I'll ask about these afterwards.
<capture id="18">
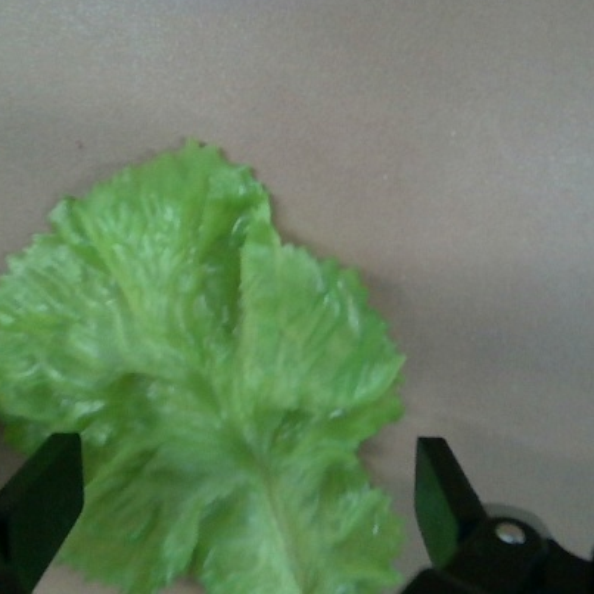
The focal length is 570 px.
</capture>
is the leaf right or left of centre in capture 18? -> left
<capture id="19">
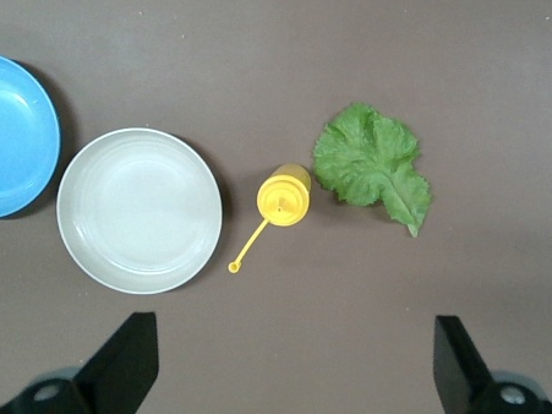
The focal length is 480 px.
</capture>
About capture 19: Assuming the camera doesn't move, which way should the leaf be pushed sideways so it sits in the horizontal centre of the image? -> left
